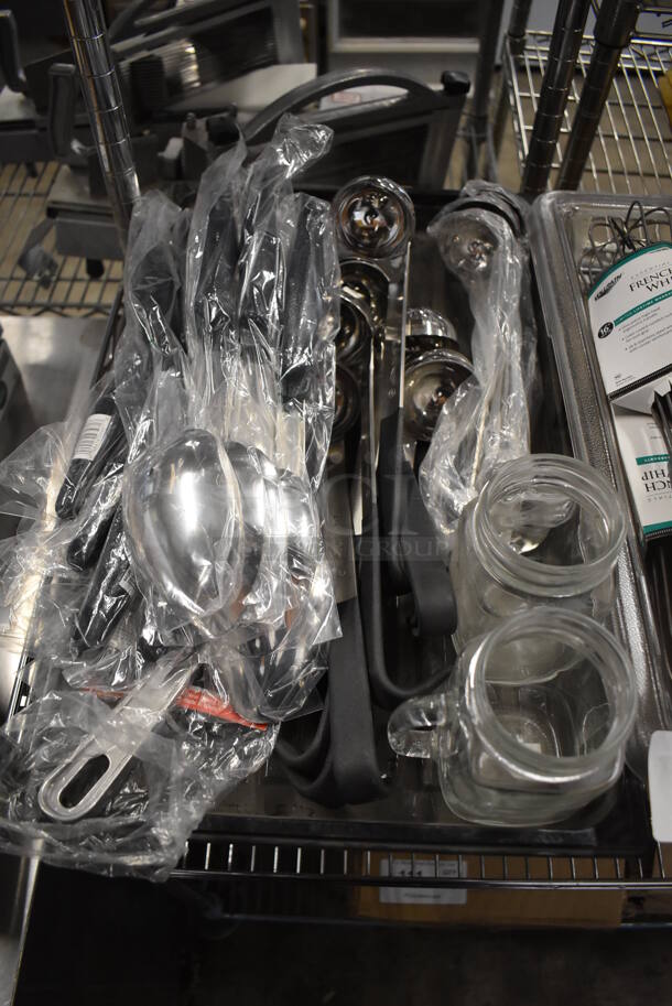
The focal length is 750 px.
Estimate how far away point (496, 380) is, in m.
0.533
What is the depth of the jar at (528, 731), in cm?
37.9
